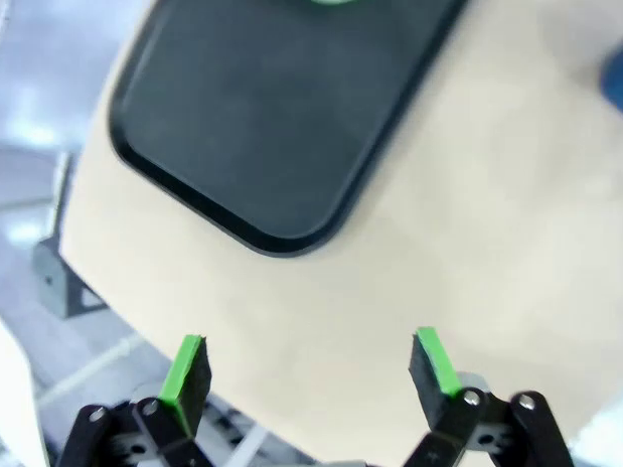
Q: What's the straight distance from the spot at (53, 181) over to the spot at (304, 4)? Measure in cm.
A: Roughly 189.7cm
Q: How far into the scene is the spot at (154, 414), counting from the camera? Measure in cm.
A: Roughly 8.6cm
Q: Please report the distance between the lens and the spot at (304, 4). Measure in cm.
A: Roughly 25.5cm
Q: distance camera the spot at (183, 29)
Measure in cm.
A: Roughly 28.9cm
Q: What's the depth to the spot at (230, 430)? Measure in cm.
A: Roughly 146.0cm
